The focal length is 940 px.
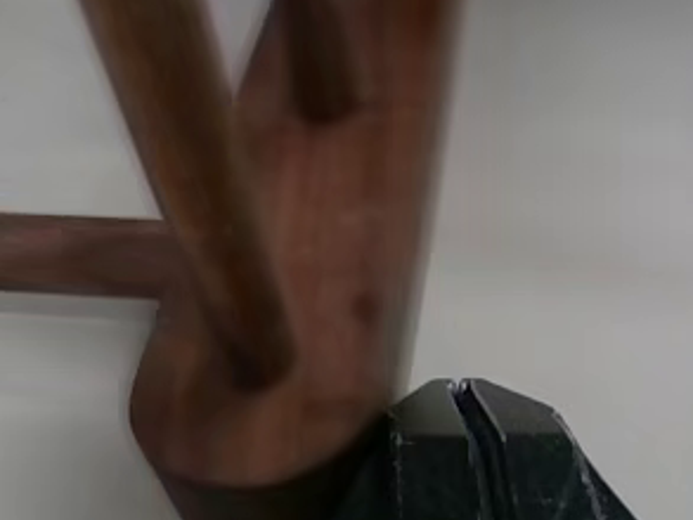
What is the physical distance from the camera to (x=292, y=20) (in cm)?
10.7

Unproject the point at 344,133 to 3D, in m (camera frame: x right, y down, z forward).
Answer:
(0.000, -0.014, 0.111)

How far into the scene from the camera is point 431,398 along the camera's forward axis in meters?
0.089

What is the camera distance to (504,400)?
9.1 cm

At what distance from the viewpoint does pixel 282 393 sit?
0.281 ft

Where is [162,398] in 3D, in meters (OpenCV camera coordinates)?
(-0.017, 0.013, 0.087)

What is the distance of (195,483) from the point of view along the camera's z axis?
0.081 metres

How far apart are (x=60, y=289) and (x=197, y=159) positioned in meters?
0.047

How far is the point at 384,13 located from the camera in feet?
0.421

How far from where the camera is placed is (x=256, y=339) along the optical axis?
0.082 meters

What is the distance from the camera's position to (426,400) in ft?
0.289

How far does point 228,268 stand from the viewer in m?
0.076

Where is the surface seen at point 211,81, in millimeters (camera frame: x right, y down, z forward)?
(-9, -13, 68)
